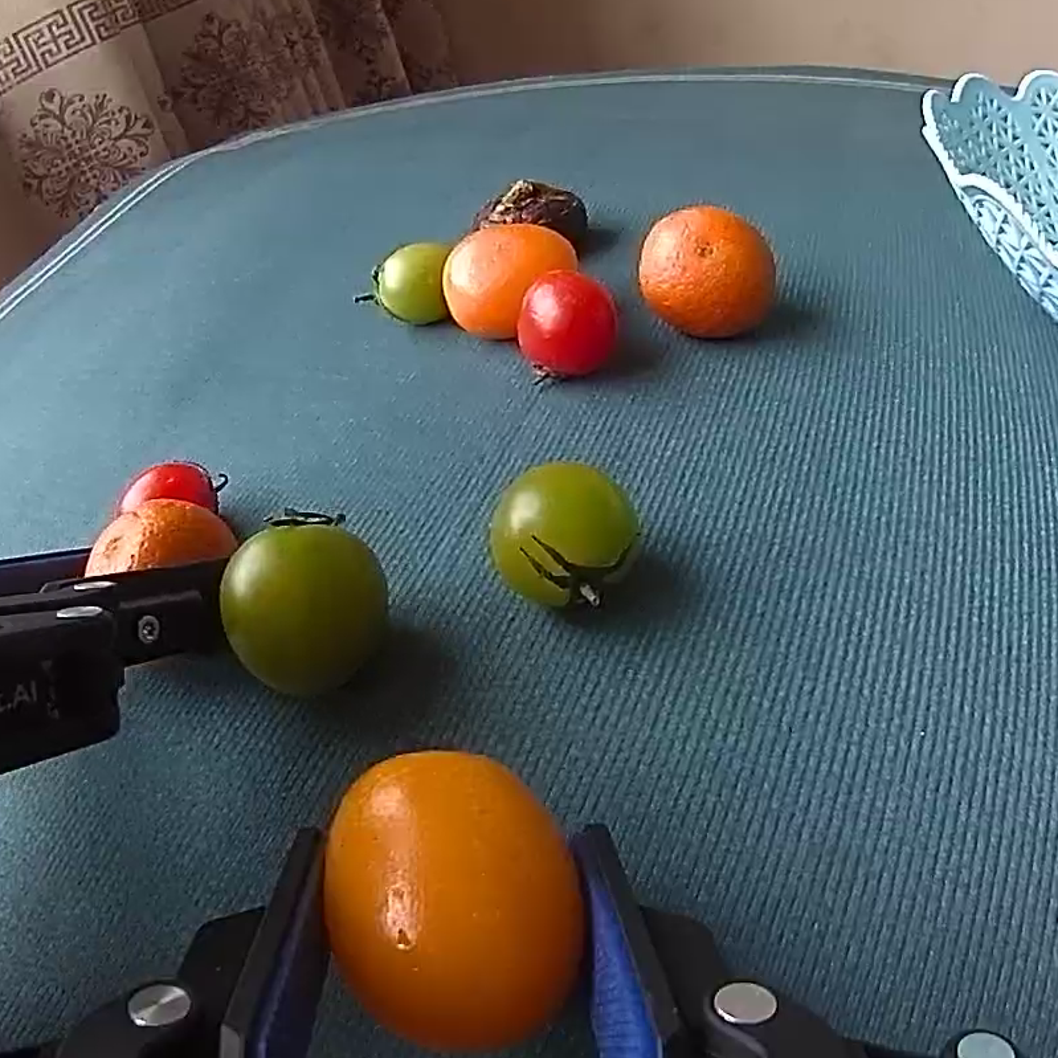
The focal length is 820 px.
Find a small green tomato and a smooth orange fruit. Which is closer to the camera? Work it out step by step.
Small green tomato: at (563, 535), depth: about 15.1 cm
Smooth orange fruit: at (452, 901), depth: about 9.6 cm
Comparison: 9.6 < 15.1
Closer to the camera: smooth orange fruit
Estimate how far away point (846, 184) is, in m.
0.27
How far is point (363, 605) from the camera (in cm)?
16.0
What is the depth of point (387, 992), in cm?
9.7
